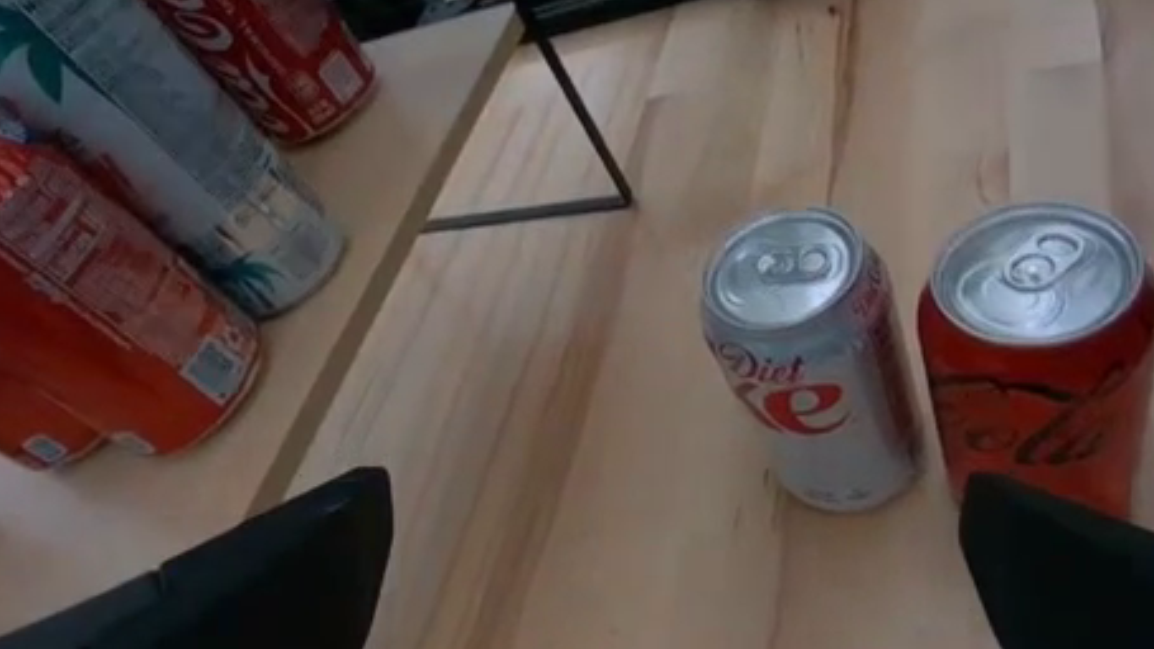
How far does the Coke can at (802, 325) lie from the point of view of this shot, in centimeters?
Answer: 26.0 cm
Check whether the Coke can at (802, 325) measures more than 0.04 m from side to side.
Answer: yep
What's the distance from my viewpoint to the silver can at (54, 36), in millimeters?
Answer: 241 mm
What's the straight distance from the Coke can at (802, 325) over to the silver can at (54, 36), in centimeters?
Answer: 24.2 cm
